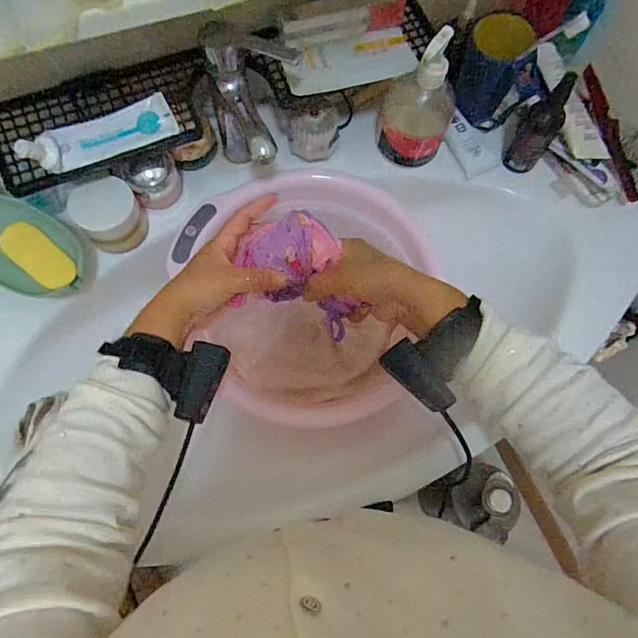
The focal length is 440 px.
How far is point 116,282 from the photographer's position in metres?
0.529

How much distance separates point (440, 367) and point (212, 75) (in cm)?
38.7

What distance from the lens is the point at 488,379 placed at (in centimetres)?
35.1

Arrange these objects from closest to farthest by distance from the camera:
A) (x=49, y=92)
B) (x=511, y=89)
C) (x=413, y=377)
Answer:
(x=413, y=377) < (x=49, y=92) < (x=511, y=89)

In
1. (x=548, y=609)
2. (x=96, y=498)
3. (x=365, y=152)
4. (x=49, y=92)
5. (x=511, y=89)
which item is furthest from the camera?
(x=365, y=152)

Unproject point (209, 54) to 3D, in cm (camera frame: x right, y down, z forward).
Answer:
(-11.3, -27.4, 45.3)

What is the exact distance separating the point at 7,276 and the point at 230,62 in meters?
0.320

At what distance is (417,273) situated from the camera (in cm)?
39.1

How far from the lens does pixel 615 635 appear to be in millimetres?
199

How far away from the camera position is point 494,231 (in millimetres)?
570

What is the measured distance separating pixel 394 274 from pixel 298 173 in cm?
25.1

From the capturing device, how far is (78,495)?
0.964ft

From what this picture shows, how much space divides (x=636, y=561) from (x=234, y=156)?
1.778ft

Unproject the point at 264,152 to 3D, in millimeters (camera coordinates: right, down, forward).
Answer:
(-57, -175, 457)

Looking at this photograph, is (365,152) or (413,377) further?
(365,152)

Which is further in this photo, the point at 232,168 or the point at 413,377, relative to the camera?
the point at 232,168

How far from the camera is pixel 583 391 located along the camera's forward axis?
0.317 meters

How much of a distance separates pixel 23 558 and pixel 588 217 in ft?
2.157

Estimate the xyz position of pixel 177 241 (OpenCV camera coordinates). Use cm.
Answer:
(-17.2, -9.4, 52.9)

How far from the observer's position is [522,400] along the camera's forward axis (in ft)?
1.101

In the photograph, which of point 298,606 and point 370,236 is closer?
point 298,606

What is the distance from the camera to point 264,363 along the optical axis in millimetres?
529

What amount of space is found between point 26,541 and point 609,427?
0.384m
